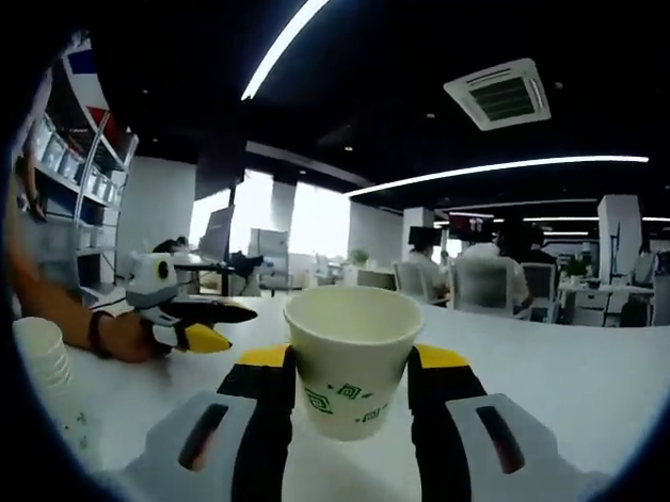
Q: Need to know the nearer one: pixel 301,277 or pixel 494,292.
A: pixel 494,292
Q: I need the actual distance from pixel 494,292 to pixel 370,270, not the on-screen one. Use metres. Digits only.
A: 3.20
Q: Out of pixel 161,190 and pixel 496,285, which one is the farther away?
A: pixel 161,190
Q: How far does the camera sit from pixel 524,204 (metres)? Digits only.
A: 4.10
